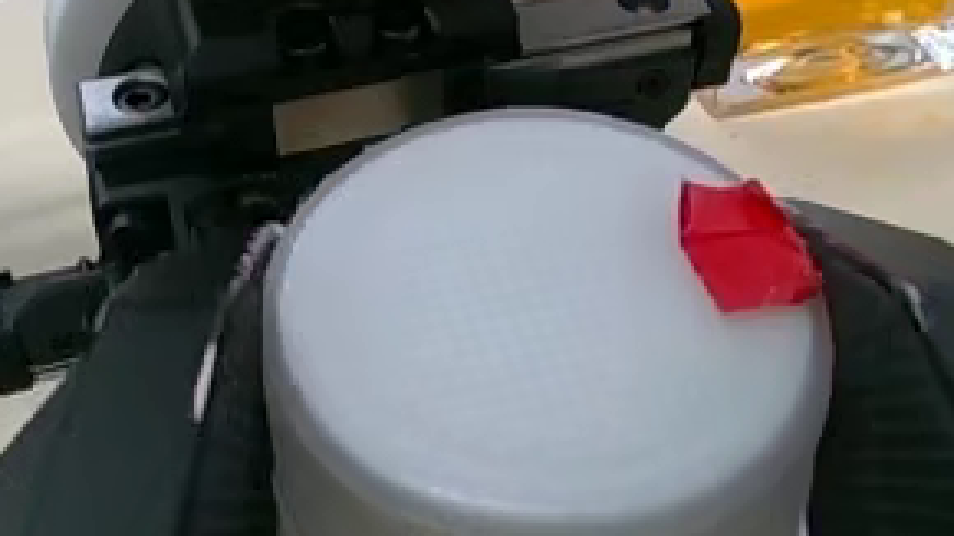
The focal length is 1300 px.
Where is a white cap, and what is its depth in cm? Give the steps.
Pixel: (544, 462)
Edge pixels: (274, 420), (820, 420)
Apparent size = 820 - 274 = 546 px
True size ≈ 3.3 cm
Distance = focal length * true size / apparent size = 1300 * 3.3 / 546 = 7.9 cm
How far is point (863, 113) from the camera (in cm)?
40.7
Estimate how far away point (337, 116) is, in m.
0.13
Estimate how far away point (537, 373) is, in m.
0.08
